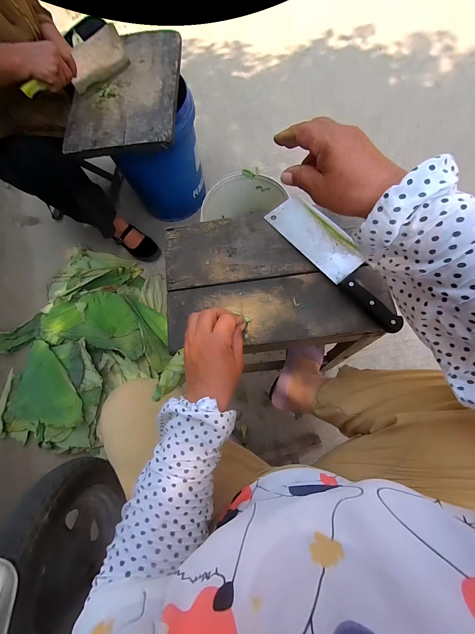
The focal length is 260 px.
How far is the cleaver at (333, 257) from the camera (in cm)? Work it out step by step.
Endpoints: (278, 205), (403, 321)
Actual size ≈ 27.8 cm
Size in pixels = √((403 - 278)² + (321 - 205)²) = 171 px
Distance from the camera = focal length × actual size / size in pixels = 260 × 27.8 / 171 = 42.3 cm
